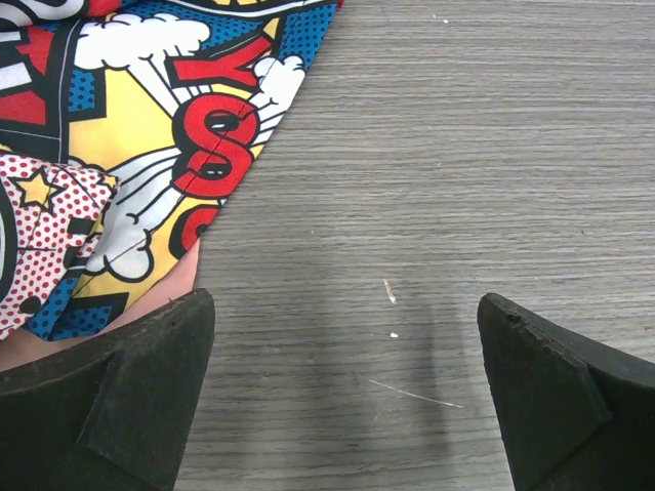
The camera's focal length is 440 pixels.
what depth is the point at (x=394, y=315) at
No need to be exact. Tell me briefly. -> Roughly 176 mm from the viewpoint.
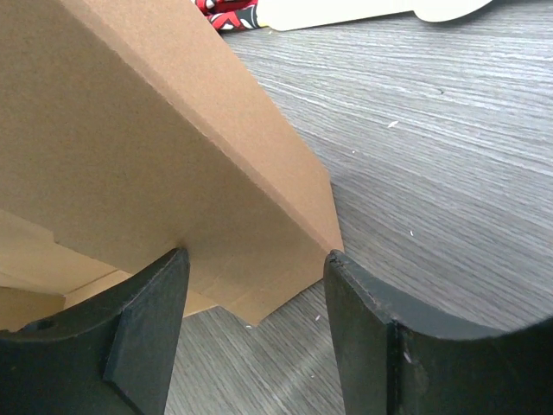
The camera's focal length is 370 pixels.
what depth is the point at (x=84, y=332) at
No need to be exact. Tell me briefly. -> Roughly 64 mm from the viewpoint.
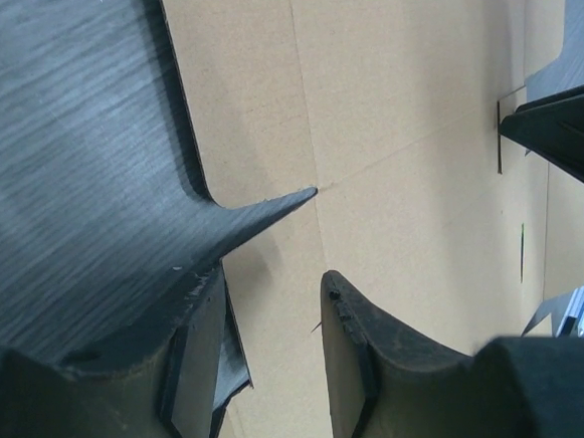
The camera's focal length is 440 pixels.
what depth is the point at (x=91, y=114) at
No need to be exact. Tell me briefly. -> Roughly 112 mm from the viewpoint.
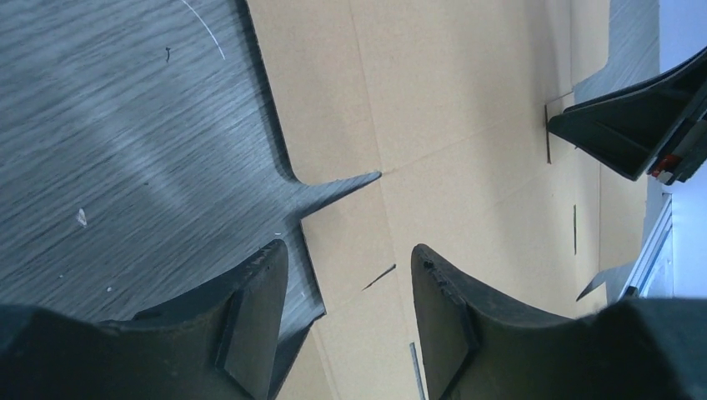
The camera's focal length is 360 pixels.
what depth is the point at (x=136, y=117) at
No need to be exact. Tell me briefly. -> Roughly 128 mm from the viewpoint.
